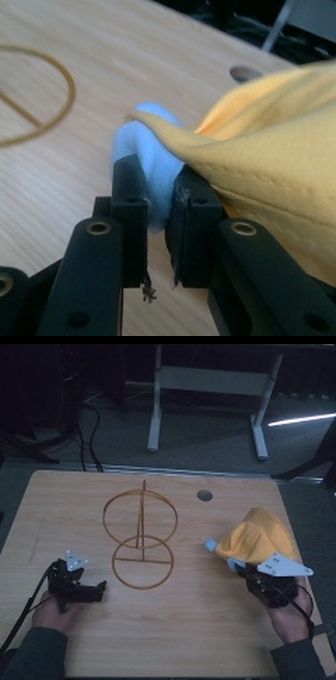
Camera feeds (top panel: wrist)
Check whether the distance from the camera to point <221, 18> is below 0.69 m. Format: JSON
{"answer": false}

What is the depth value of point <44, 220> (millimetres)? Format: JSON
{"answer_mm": 207}

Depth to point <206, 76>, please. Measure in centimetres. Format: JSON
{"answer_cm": 38.2}

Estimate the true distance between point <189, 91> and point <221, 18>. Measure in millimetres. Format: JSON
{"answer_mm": 1481}

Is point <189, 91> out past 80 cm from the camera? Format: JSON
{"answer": false}

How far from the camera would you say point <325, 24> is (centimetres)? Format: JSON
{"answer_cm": 150.5}

